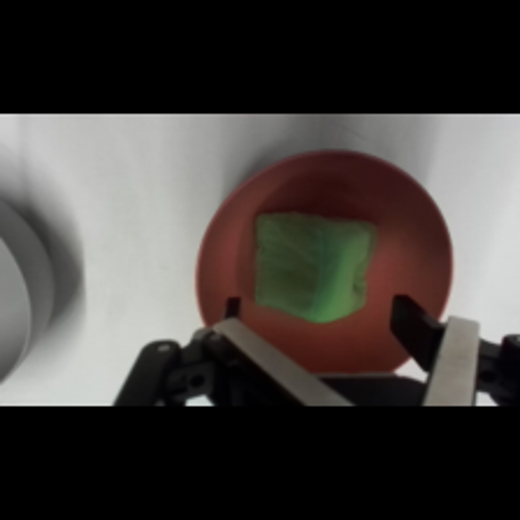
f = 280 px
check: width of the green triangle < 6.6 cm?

no

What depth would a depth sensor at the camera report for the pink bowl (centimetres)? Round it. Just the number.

20

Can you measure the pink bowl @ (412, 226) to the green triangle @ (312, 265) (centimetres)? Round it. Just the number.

8

